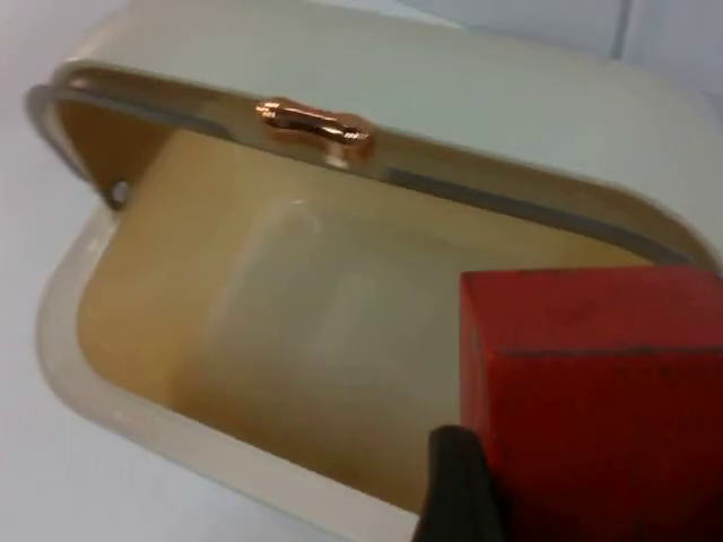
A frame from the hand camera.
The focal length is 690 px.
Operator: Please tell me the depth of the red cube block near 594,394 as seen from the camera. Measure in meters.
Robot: 0.102 m
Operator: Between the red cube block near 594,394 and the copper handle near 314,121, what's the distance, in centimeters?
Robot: 19.1 cm
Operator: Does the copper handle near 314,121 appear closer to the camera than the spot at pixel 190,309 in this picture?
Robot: yes
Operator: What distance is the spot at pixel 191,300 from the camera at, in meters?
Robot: 0.494 m
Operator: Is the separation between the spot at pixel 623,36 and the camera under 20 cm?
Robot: no
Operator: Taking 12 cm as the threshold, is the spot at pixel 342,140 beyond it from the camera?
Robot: yes
